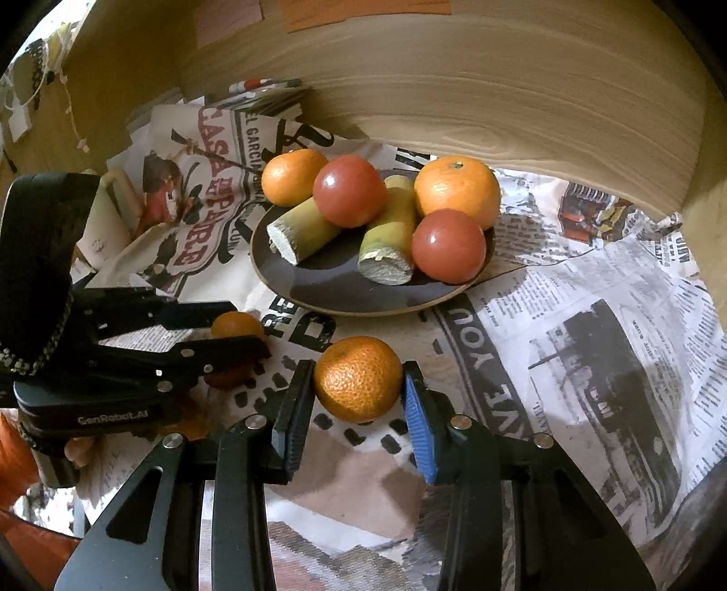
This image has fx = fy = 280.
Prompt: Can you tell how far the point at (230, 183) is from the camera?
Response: 28.3 cm

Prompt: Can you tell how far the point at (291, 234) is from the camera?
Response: 18.1 cm

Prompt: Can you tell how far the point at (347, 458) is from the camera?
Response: 11.8 cm

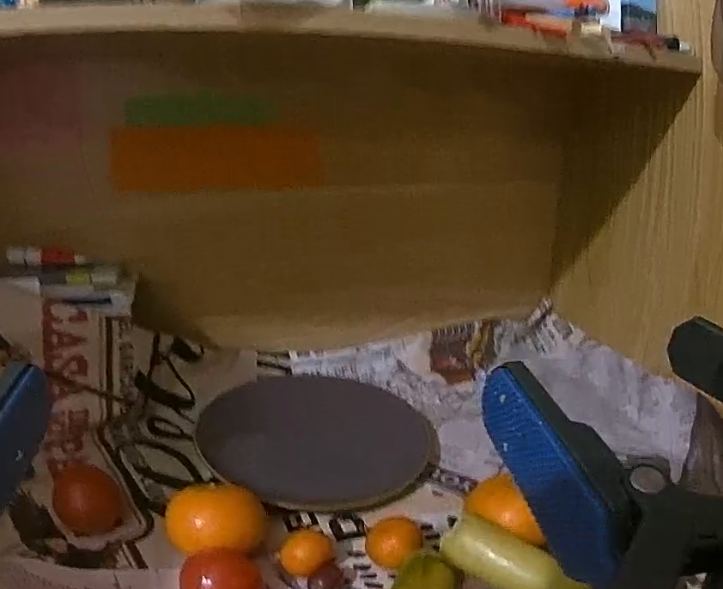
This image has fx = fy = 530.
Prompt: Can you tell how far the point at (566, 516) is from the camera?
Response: 8.2 cm

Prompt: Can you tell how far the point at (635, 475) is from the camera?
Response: 7.7 cm

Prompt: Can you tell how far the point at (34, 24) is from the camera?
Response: 21.3 cm

